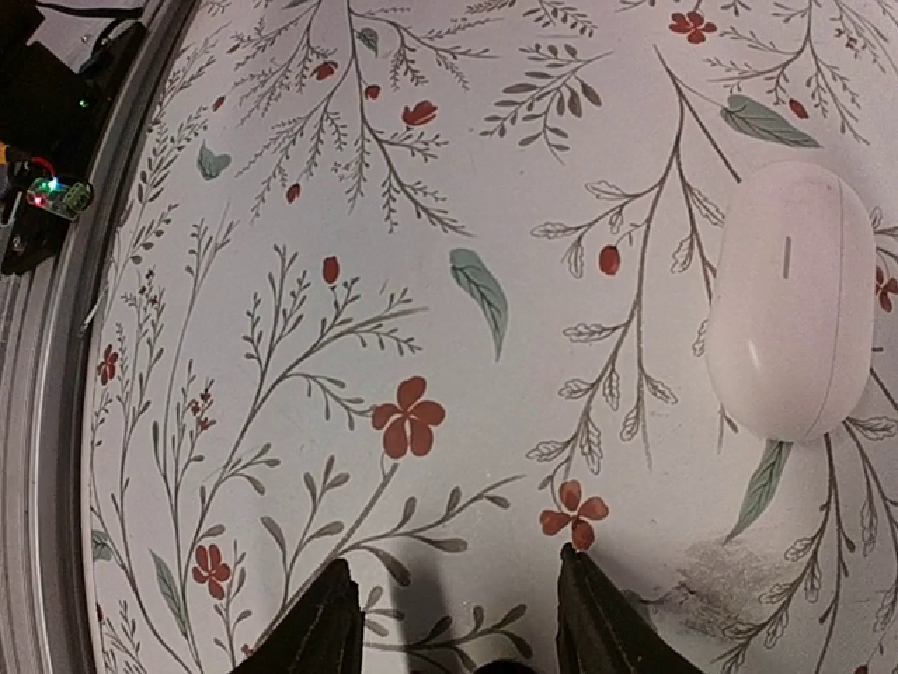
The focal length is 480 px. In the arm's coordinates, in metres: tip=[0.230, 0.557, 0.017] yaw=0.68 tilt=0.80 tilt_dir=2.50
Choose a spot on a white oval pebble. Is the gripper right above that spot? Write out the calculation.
White oval pebble: pixel (793, 302)
Going straight down, the gripper lands at: (466, 572)
Offset right in the image ≈ 0.074 m
Offset up in the image ≈ 0.050 m
Image right, in the arm's axes = (cos(yaw), sin(yaw)) = (cos(0.68), sin(0.68)) = (0.778, 0.629)
Image up, in the arm's axes = (-sin(yaw), cos(yaw)) = (-0.629, 0.778)
Move = offset right × image right + offset up × image up = 0.074 × (0.778, 0.629) + 0.050 × (-0.629, 0.778) = (0.026, 0.085) m
New position = tip + move = (0.230, 0.557) + (0.026, 0.085) = (0.256, 0.642) m
Distance to move = √(0.026² + 0.085²) = 0.089 m
Lined up (within 0.02 m)? 0.089 ≥ 0.02, so no
